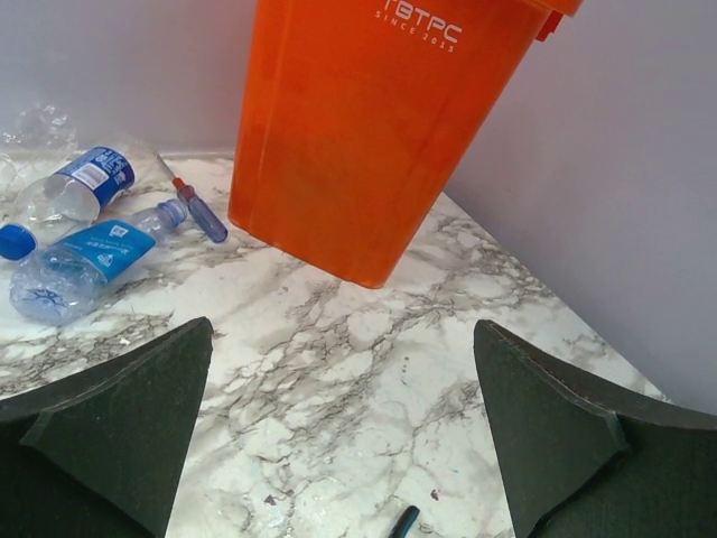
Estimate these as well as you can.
depth at the spot at 641,26: 62.9 cm
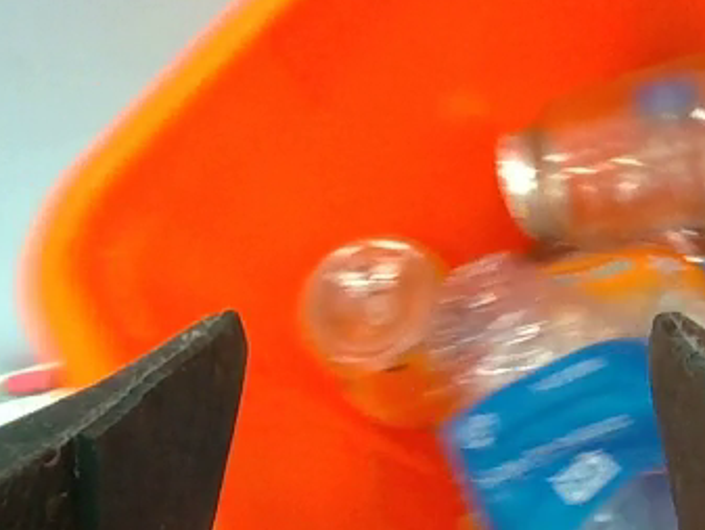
depth at the spot at 689,99: 33.7 cm
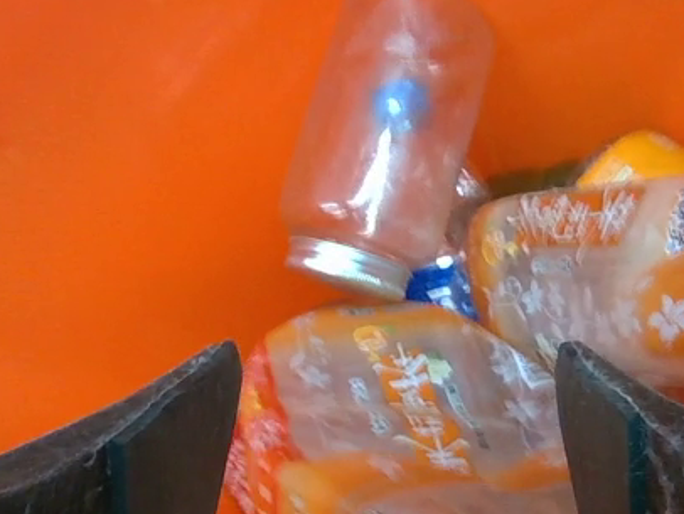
depth at the spot at 435,96: 27.8 cm
